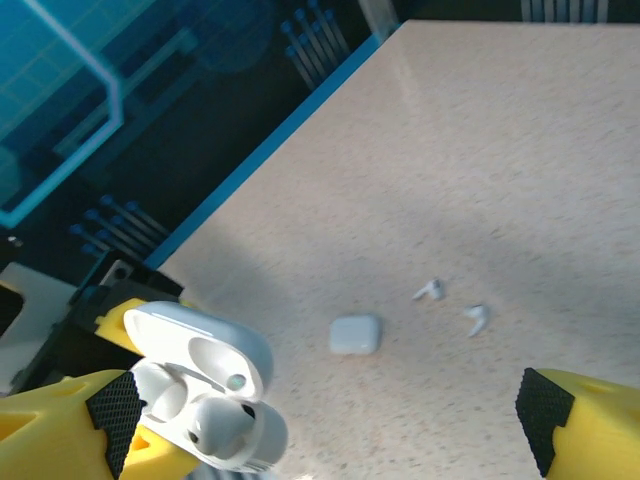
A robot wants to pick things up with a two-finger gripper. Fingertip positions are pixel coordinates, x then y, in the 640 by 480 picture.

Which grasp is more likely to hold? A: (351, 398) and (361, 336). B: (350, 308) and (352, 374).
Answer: B

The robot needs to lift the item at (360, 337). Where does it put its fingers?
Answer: [[357, 366], [359, 313]]

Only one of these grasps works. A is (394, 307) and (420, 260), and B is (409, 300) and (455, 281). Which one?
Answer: B

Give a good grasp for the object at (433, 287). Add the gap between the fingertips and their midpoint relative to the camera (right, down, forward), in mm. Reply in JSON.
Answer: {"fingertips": [[418, 301], [449, 284]], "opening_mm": 38, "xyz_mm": [122, 53, 426]}

